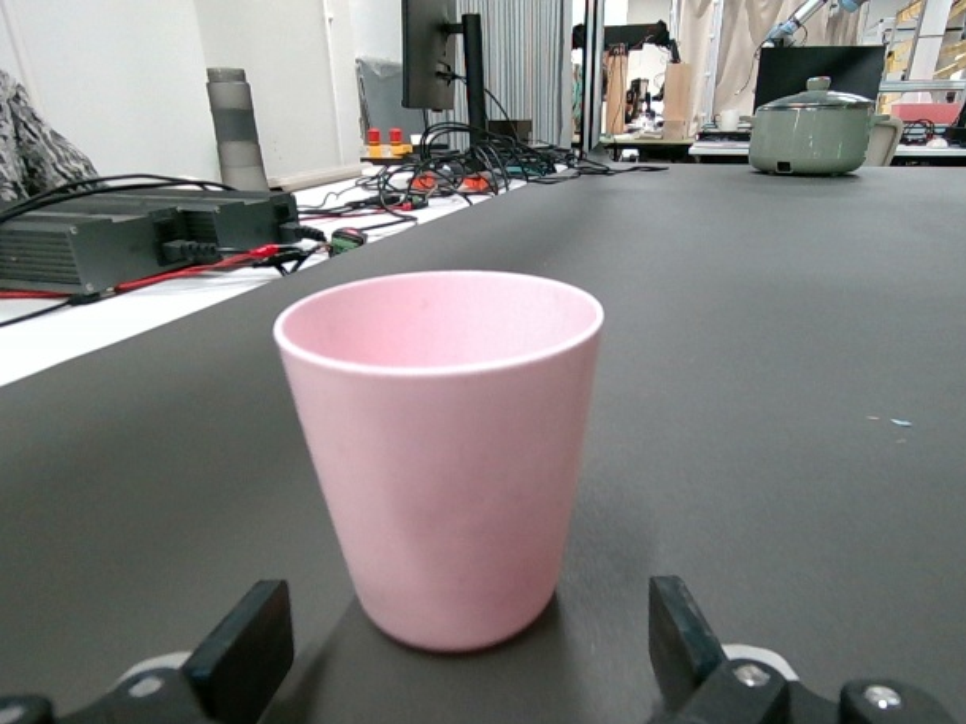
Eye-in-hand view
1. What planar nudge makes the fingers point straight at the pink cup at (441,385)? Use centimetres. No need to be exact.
0 centimetres left and 7 centimetres up.
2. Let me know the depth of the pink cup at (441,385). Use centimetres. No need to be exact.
Maybe 11 centimetres.
